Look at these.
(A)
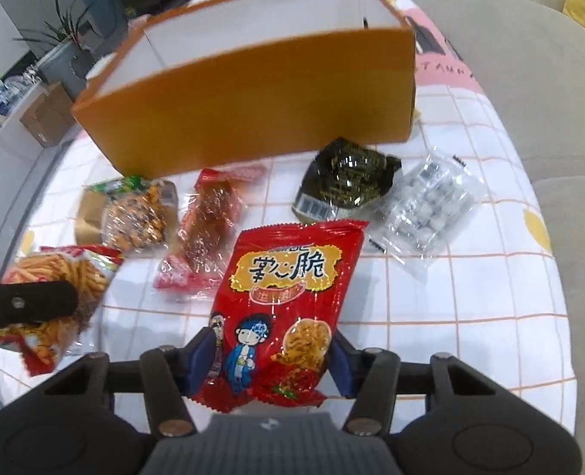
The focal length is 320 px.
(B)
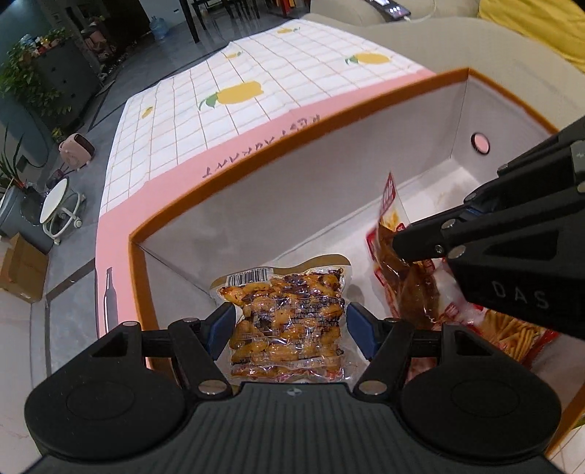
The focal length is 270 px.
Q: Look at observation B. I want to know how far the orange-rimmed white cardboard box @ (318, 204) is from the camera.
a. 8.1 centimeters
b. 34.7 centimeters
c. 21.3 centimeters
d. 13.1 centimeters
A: c
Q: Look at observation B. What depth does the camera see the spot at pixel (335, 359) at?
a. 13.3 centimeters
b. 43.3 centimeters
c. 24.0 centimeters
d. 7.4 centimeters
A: a
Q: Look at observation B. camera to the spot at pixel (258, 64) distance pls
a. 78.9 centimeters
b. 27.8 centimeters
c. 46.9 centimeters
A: c
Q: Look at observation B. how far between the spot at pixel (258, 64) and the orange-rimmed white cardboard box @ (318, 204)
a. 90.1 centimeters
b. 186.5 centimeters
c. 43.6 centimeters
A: c
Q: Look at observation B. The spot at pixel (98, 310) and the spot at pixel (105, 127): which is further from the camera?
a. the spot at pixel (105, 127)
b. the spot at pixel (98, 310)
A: a
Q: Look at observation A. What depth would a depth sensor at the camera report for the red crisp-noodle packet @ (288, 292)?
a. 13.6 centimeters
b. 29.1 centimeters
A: a
